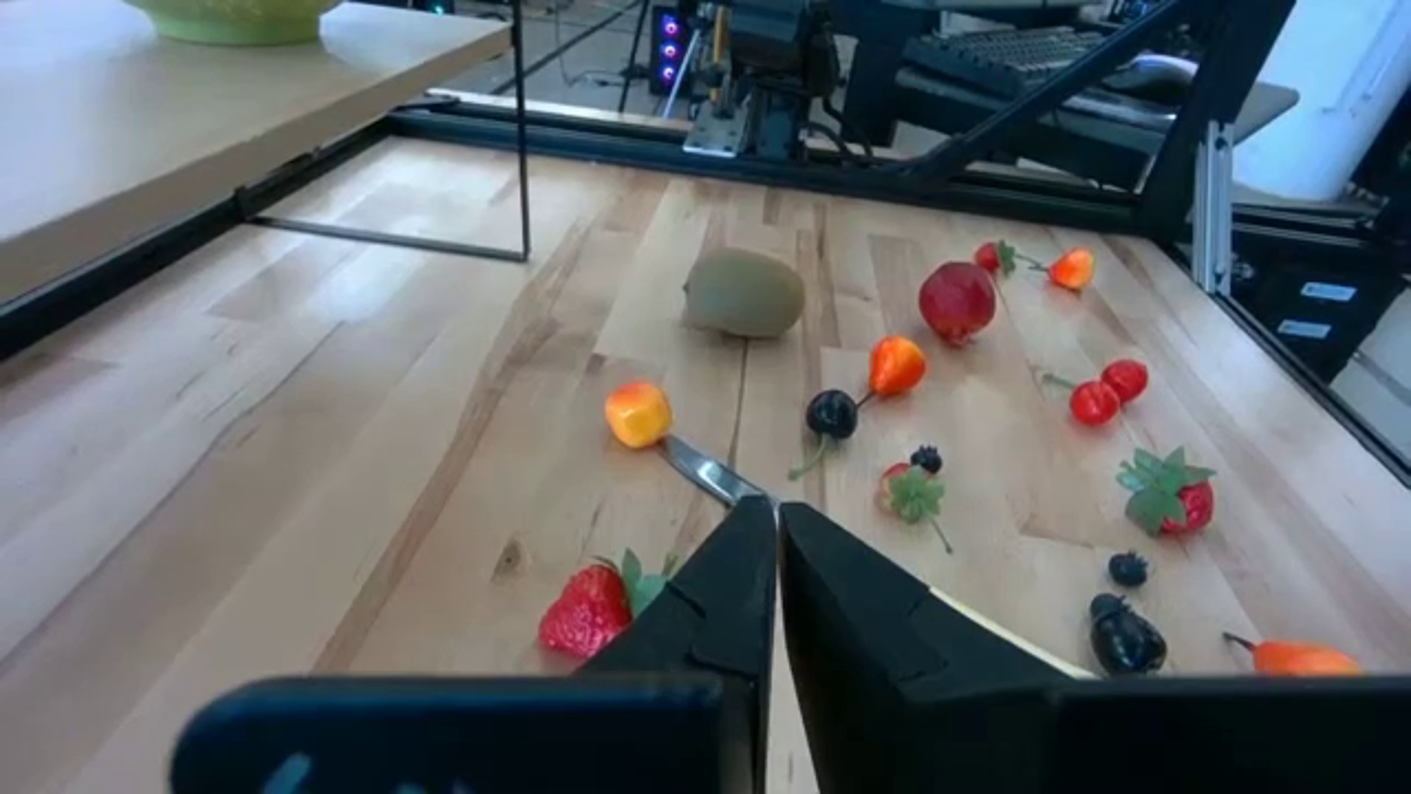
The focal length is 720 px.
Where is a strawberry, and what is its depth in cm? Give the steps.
Pixel: (589, 614)
Edges: (555, 647), (623, 578)
Apparent span = sqrt((623 - 555)^2 + (647 - 578)^2) = 97 px
Actual span ≈ 3.2 cm
Depth = focal length * actual span / apparent span = 720 * 3.2 / 97 = 23.8 cm
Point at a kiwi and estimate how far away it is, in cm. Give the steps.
Pixel: (741, 285)
Edges: (685, 281), (802, 305)
Apparent span = sqrt((802 - 685)^2 + (305 - 281)^2) = 119 px
Actual span ≈ 7.1 cm
Depth = focal length * actual span / apparent span = 720 * 7.1 / 119 = 43.0 cm
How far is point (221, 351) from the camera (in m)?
0.37
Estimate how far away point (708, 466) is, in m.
0.33
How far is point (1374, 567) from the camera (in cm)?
32.7
